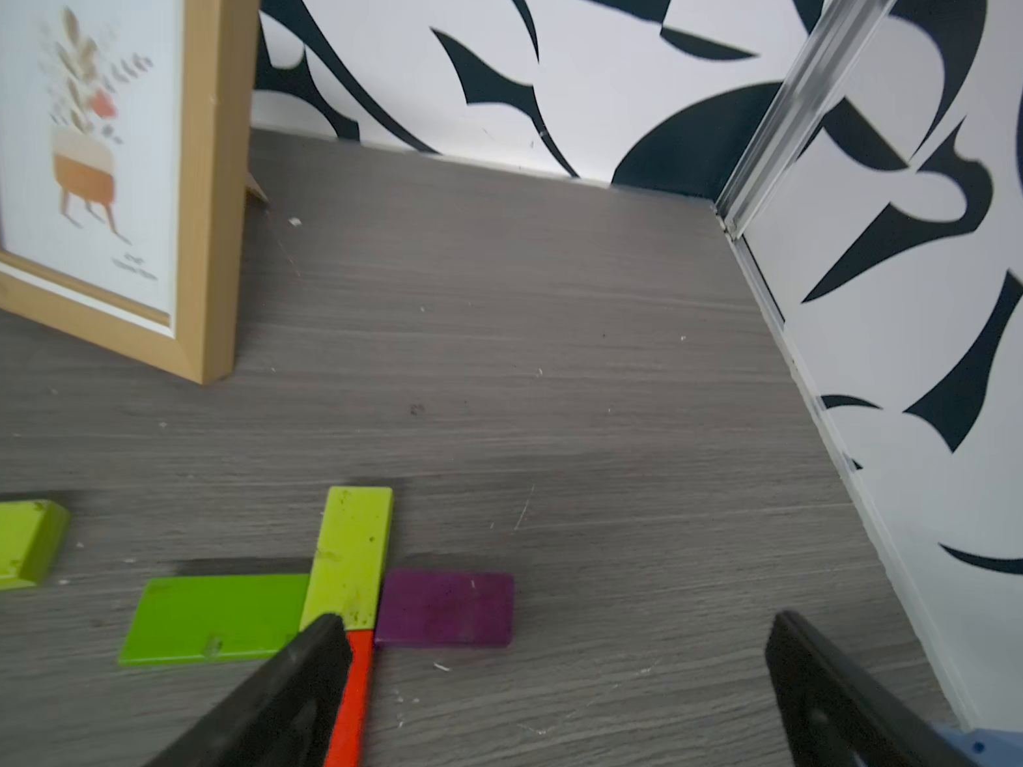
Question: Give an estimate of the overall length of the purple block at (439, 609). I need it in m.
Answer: 0.059m

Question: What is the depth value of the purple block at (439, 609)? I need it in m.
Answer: 0.198m

